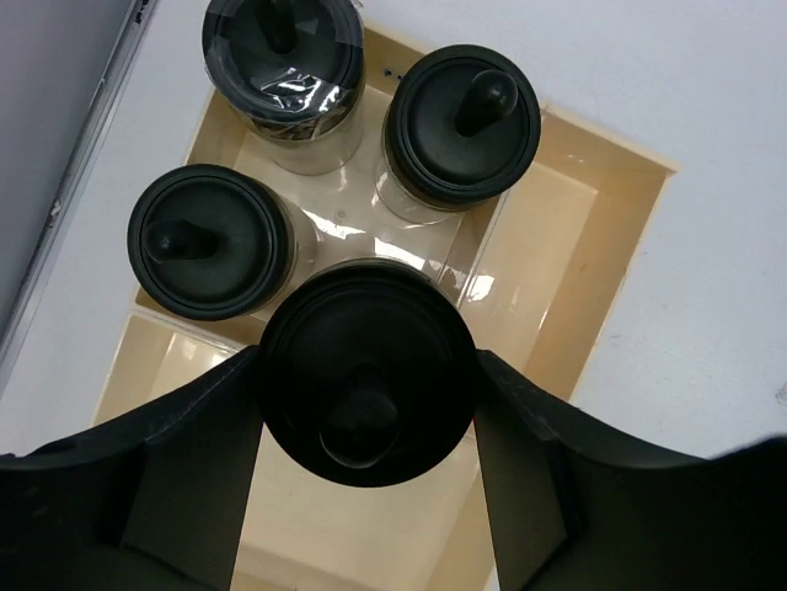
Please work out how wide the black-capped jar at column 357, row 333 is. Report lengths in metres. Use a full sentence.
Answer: The black-capped jar at column 357, row 333 measures 0.06 metres across.
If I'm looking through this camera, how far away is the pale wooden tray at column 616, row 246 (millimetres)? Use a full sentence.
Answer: Seen from the camera, the pale wooden tray at column 616, row 246 lies at a depth of 261 millimetres.
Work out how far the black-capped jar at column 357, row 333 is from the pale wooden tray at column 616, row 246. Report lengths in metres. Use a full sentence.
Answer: Between the black-capped jar at column 357, row 333 and the pale wooden tray at column 616, row 246, the distance is 0.19 metres.
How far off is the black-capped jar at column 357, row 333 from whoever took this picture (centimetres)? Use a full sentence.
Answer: The camera is separated from the black-capped jar at column 357, row 333 by 13 centimetres.
